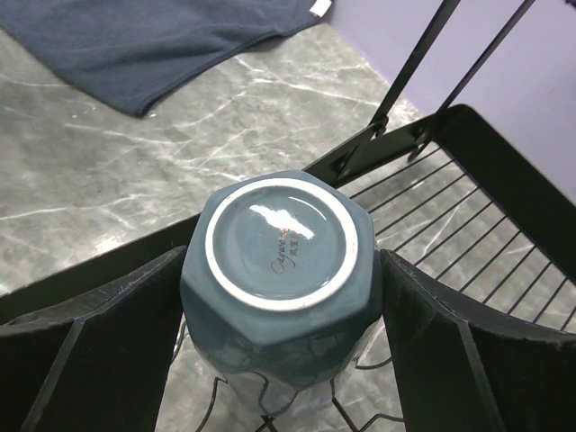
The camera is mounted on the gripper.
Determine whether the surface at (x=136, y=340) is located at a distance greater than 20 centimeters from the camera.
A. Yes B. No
B. No
